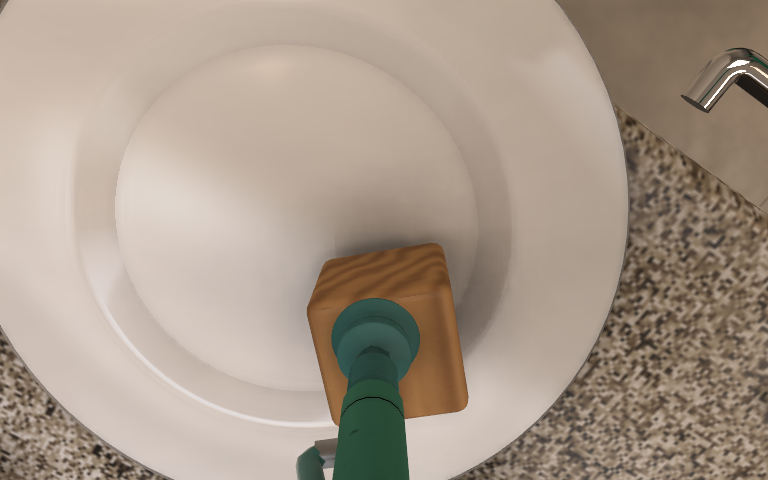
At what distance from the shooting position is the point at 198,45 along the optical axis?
25.4cm

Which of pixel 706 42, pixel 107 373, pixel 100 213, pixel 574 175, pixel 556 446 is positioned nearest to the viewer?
pixel 574 175

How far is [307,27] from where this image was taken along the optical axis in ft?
0.819

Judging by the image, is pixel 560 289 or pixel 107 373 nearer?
pixel 560 289

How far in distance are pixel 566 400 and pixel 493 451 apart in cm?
4.7

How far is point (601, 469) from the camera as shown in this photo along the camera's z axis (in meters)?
0.330

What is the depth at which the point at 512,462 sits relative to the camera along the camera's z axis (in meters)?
0.330

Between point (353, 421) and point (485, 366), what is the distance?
0.154 m

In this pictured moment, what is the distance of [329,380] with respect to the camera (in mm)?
230

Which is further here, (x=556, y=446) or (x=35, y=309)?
(x=556, y=446)

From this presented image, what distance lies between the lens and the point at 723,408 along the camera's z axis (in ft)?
1.035

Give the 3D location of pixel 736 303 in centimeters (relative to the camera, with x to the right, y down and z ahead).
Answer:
(17.2, 3.1, 29.6)

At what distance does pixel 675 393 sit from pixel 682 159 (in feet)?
0.403

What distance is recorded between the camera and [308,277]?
0.959 feet

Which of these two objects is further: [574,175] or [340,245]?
[340,245]

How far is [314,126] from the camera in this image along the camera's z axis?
0.268 m

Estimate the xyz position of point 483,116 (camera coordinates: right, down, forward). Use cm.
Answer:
(4.2, -5.2, 25.5)

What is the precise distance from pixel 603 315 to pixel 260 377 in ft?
0.564

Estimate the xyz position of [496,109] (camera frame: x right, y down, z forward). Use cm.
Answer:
(4.7, -5.5, 25.3)

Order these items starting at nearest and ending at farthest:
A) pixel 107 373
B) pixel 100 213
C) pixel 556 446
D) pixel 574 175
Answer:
pixel 574 175 < pixel 100 213 < pixel 107 373 < pixel 556 446

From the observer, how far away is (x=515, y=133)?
0.841 ft

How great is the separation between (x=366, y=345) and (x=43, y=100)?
0.576ft

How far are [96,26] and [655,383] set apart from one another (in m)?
0.310
